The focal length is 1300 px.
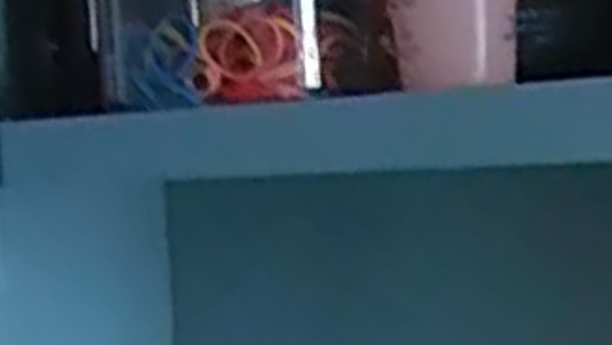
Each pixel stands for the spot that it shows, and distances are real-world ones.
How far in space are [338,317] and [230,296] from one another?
0.057 meters

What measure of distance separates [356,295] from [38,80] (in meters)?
0.191

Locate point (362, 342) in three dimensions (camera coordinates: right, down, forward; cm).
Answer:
(2.3, 6.9, 53.3)

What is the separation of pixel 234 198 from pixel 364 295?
3.37 inches

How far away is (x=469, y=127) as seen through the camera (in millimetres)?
281

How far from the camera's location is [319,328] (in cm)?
51.8

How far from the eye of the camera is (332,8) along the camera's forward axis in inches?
13.22

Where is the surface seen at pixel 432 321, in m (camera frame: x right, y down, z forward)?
(0.053, 0.063, 0.551)

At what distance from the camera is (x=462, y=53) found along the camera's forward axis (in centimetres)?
30.4

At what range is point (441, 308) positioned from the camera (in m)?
0.553

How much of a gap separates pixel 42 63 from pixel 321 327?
0.183 meters

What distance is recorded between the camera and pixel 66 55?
0.385 m

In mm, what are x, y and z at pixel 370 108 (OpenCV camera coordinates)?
(14, -14, 285)

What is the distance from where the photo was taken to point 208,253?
18.42 inches

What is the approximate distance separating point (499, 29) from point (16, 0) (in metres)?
0.160

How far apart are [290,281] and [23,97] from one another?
0.156 metres

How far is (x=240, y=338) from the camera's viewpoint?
49.2 cm

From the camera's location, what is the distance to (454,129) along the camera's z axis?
0.925 feet
